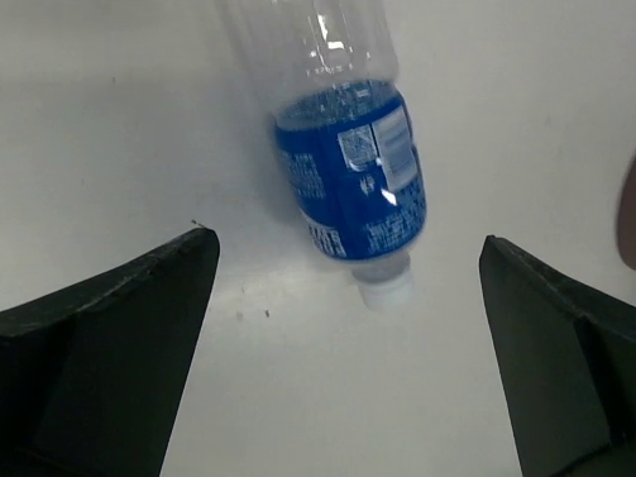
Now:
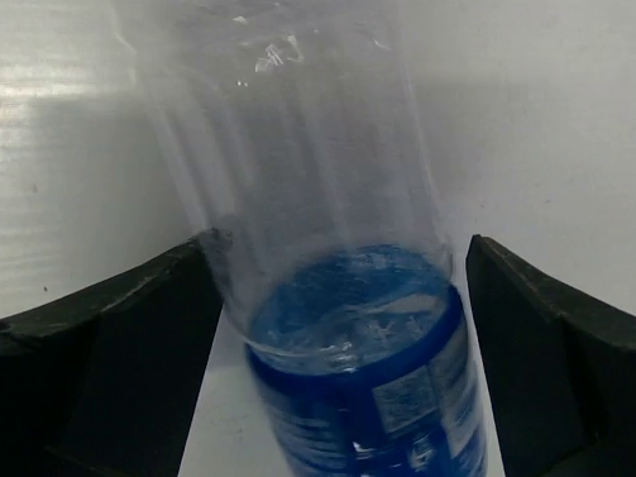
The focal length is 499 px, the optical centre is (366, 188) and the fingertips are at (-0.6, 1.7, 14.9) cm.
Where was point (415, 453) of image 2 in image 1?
[365, 182]
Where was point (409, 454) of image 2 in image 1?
[361, 182]
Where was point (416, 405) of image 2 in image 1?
[364, 149]
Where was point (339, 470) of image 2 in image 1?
[322, 190]
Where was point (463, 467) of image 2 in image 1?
[399, 203]
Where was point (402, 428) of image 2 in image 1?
[357, 164]
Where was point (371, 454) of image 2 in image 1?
[341, 175]
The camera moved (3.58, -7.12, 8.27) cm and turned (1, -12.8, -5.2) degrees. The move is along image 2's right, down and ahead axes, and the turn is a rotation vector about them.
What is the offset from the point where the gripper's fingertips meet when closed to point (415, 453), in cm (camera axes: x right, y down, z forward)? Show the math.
In image 1: (365, 182)
Lens distortion: small
With the camera's turn undone = (365, 182) rotated by (-1, 12.8, 5.2) degrees = (478, 196)
Shift in y = 196 − 453 = -257 px
Pixels from centre = 196 − 188 = 8 px
Depth = (focal length × move down − pixels from centre × move ahead) ÷ shift = (499 × (-7.12) − 8 × 8.27) ÷ (-257) = (-3552.88 − 66.16) ÷ (-257) = -3619.04 ÷ (-257) = 14.1 cm
Right of the camera = (x − centre x) × depth ÷ focal length = (415 − 366) × 14.1 ÷ 499 = 1.4 cm
Down from the camera = (y − centre y) × depth ÷ focal length = (453 − 188) × 14.1 ÷ 499 = 7.5 cm
Offset = (right, down, depth) − fingertips = (1.4, 7.5, 14.1) − (-0.6, 1.7, 14.9) = (2.0, 5.8, -0.8) cm
Would closing now pinch that exact spot? no
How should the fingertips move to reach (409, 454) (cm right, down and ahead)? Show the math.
In image 1: (361, 182)
Lens distortion: small
With the camera's turn undone = (361, 182) rotated by (-1, 12.8, 5.2) degrees = (474, 195)
Shift in y = 195 − 454 = -259 px
Pixels from centre = 195 − 188 = 7 px
Depth = (focal length × move down − pixels from centre × move ahead) ÷ shift = (499 × (-7.12) − 7 × 8.27) ÷ (-259) = (-3552.88 − 57.89) ÷ (-259) = -3610.77 ÷ (-259) = 13.9 cm
Right of the camera = (x − centre x) × depth ÷ focal length = (409 − 366) × 13.9 ÷ 499 = 1.2 cm
Down from the camera = (y − centre y) × depth ÷ focal length = (454 − 188) × 13.9 ÷ 499 = 7.4 cm
Offset = (right, down, depth) − fingertips = (1.2, 7.4, 13.9) − (-0.6, 1.7, 14.9) = (1.8, 5.7, -1.0) cm
Would closing now pinch that exact spot? no
